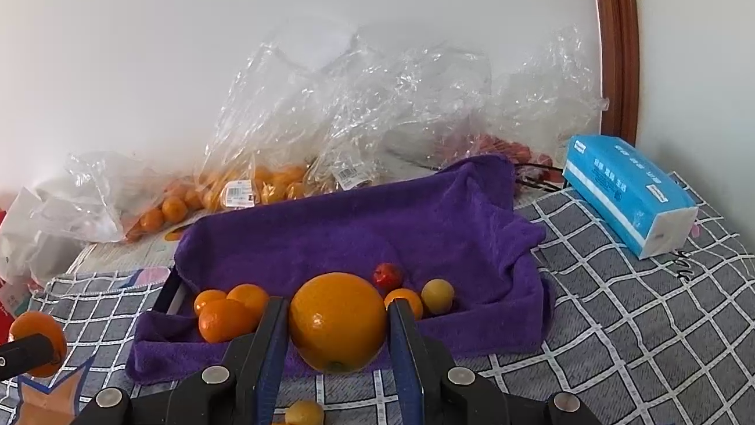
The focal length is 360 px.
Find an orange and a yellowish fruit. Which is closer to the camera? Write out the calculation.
Orange: at (336, 313), depth ≈ 10.6 cm
Yellowish fruit: at (439, 292), depth ≈ 26.0 cm
Compare the depths: 10.6 < 26.0
Answer: orange
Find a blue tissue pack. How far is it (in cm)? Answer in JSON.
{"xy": [636, 197], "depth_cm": 24.3}
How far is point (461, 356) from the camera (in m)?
0.231
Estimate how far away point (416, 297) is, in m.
0.259
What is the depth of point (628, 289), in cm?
22.0
